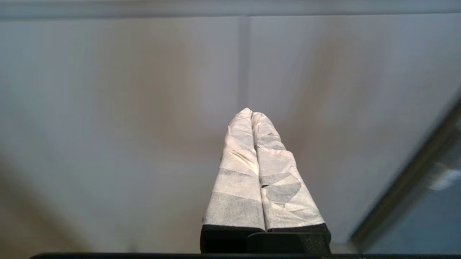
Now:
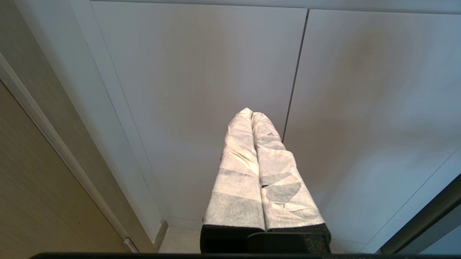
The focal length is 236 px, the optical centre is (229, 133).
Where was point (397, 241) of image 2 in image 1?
[361, 230]
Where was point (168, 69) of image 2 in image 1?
[96, 94]
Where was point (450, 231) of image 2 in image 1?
[404, 215]
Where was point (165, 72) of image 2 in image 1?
[92, 98]
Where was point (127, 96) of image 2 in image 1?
[51, 129]
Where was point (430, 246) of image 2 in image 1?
[390, 231]
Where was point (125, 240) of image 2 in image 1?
out of view
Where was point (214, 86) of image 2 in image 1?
[153, 107]
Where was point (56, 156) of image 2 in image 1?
out of view
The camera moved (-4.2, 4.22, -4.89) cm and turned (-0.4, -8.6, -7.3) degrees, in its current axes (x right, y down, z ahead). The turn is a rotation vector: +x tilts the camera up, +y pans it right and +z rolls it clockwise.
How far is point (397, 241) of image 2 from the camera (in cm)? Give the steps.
Same point in image 1: (361, 230)
Lens distortion: small
Without the rotation = (361, 230) rotated by (0.4, 8.6, 7.3) degrees = (396, 258)
Shift in y = 258 − 241 = 17 px
Pixels from centre = 258 − 133 = 125 px
Depth = (focal length × move down − pixels from centre × move ahead) ÷ shift = (236 × 4.22 − 125 × (-4.89)) ÷ 17 = (995.92 − (-611.25)) ÷ 17 = 1607.17 ÷ 17 = 94.5 cm
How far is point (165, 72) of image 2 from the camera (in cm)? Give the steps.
Same point in image 1: (92, 98)
Lens distortion: small
Without the rotation = (92, 98) rotated by (0.4, 8.6, 7.3) degrees = (141, 85)
Shift in x = 141 − 165 = -24 px
Pixels from centre = 141 − 229 = -88 px
Depth = (focal length × move right − pixels from centre × move ahead) ÷ shift = (236 × (-4.2) − (-88) × (-4.89)) ÷ (-24) = (-991.2 − 430.32) ÷ (-24) = -1421.52 ÷ (-24) = 59.2 cm
